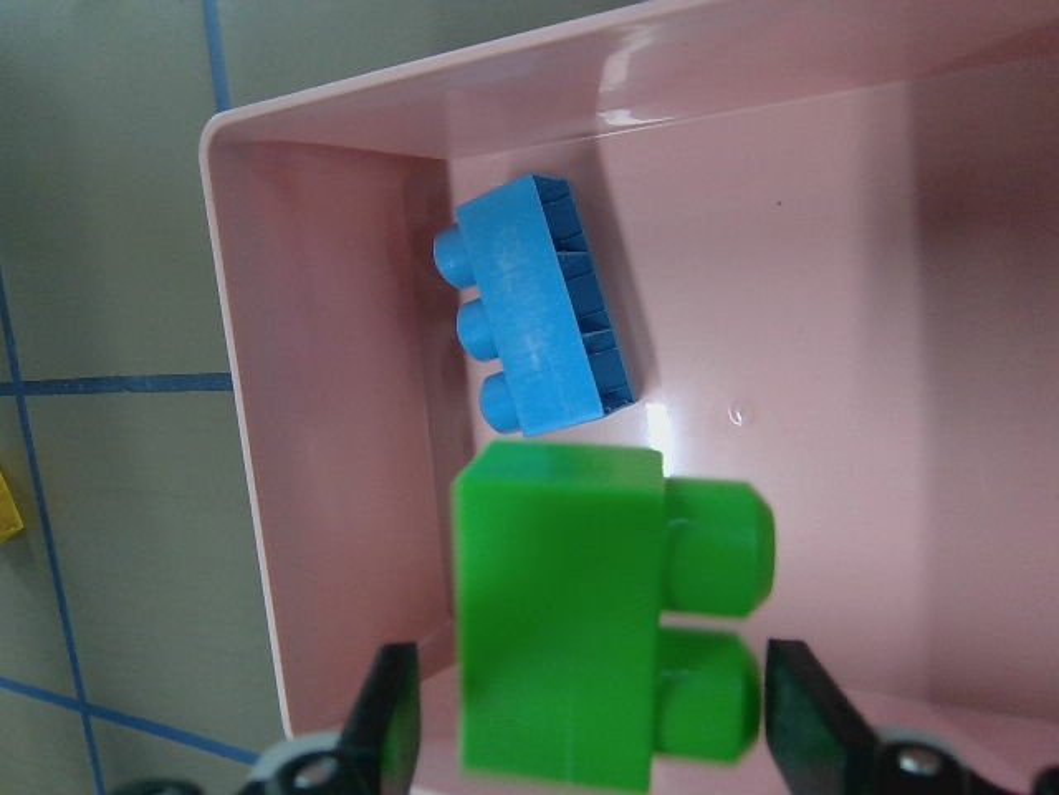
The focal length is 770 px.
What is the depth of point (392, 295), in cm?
34.8
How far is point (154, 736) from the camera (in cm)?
53.0
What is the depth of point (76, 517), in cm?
52.8
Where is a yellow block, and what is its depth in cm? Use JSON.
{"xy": [9, 514], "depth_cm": 55.8}
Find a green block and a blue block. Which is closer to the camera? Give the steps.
Green block: at (571, 530), depth ≈ 14.2 cm
Blue block: at (517, 244), depth ≈ 29.2 cm
Comparison: 14.2 < 29.2
Closer: green block
